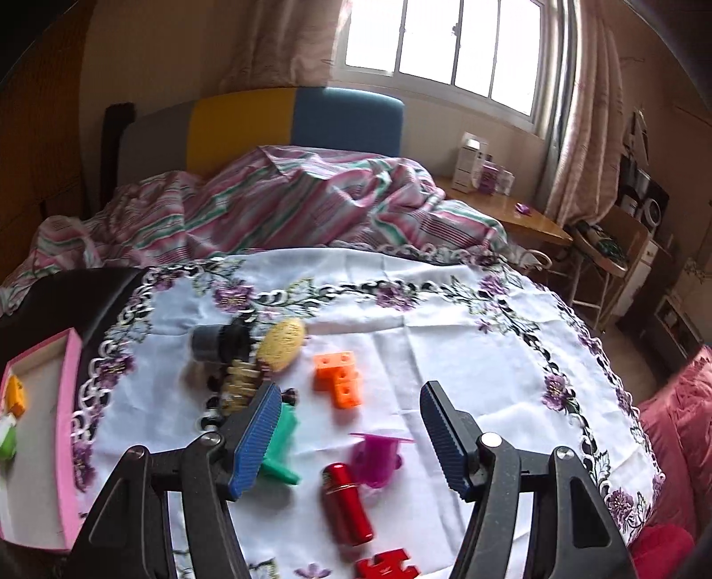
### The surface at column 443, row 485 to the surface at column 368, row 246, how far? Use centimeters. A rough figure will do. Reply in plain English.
They're about 41 centimetres apart.

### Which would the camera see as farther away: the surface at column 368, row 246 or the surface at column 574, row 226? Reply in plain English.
The surface at column 574, row 226, I'd say.

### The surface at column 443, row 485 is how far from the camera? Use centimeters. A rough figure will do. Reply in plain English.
Its depth is about 20 centimetres.

